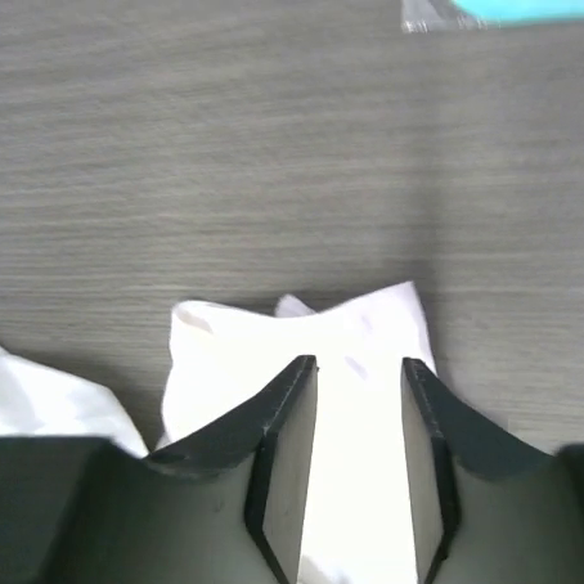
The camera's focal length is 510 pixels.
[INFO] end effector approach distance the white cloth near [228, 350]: 5.5 cm
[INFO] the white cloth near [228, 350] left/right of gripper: Left
